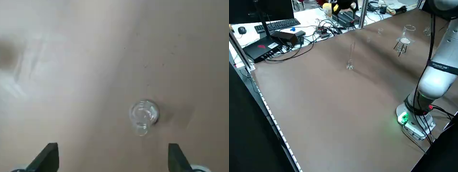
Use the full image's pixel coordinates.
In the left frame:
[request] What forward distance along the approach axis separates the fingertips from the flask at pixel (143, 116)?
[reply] 41.2 cm.
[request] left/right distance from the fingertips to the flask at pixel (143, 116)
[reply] Right by 6.5 cm.
